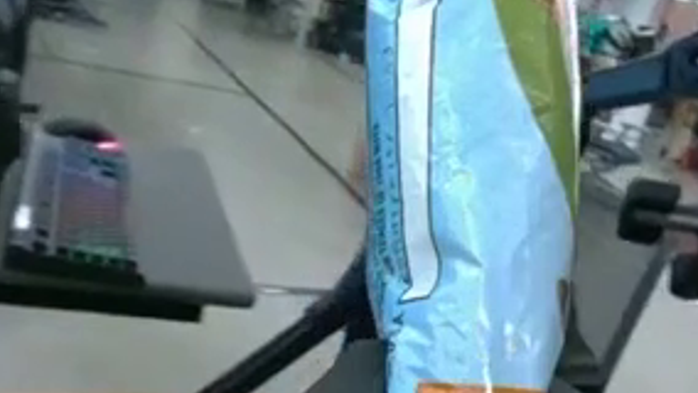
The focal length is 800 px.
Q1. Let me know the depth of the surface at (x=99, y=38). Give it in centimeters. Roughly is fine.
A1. 533 cm from the camera.

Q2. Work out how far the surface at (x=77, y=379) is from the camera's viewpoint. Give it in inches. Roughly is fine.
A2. Its depth is about 86 in.

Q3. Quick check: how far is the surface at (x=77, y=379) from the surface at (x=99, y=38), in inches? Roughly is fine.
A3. Close to 142 in.

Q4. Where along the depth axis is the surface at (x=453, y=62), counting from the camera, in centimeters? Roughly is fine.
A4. 9 cm, roughly.

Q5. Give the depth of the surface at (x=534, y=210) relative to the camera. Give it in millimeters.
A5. About 88 mm from the camera.

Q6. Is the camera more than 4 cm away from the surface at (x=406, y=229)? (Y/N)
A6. Y

